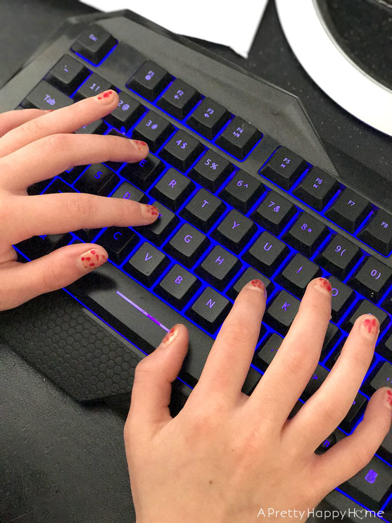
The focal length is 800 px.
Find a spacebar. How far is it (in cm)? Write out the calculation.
Position in the image: (139, 314)
Edges: (83, 277), (204, 359)
Span in the image = sqrt((204 - 83)^2 + (359 - 277)^2) = 146 px
Physical span: about 6.9 cm
Distance from the camera = focal length * physical span / span in the image = 800 * 6.9 / 146 = 37.8 cm
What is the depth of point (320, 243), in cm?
37.3
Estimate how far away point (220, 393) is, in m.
0.347
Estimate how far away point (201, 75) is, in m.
0.405
